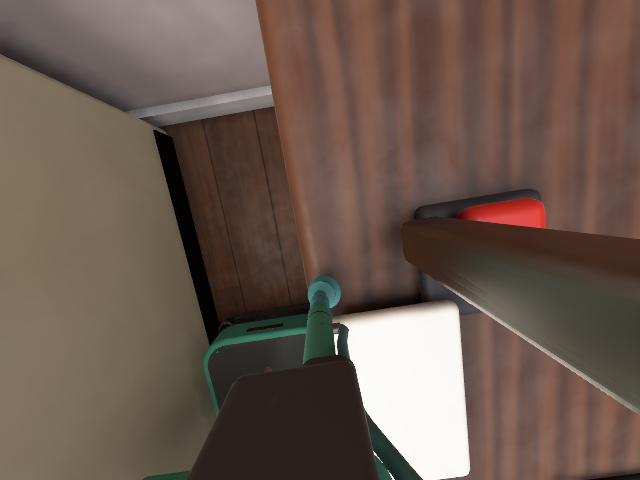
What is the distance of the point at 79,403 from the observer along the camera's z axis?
0.49m

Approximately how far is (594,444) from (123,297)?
95.3cm

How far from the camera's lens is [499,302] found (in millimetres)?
98

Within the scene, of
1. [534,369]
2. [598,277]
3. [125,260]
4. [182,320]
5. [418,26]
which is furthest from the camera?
[182,320]

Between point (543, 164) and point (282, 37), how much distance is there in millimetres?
279

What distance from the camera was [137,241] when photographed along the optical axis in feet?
2.33

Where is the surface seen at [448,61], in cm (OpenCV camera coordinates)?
(11.9, -16.6, 21.2)

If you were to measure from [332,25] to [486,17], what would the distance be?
139 millimetres

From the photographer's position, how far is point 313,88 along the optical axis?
0.21 metres

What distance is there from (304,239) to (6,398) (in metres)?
0.60

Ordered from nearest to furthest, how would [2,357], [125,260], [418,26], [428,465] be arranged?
[418,26] < [428,465] < [2,357] < [125,260]

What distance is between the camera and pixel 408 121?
8.66 inches

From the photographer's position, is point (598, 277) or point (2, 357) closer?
point (598, 277)

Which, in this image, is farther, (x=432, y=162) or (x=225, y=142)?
(x=225, y=142)

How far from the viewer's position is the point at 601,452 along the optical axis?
280mm

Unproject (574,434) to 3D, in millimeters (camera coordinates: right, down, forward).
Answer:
(308, 235, 276)

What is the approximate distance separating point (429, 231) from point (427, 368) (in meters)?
0.15

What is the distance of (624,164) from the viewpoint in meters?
0.23

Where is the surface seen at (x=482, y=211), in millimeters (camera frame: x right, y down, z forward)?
(132, -23, 185)

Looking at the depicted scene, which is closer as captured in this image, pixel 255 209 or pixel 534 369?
pixel 534 369

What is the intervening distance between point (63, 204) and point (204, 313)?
0.62m

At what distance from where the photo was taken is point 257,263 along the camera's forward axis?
1046 mm

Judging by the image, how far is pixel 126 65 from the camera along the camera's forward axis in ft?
2.04
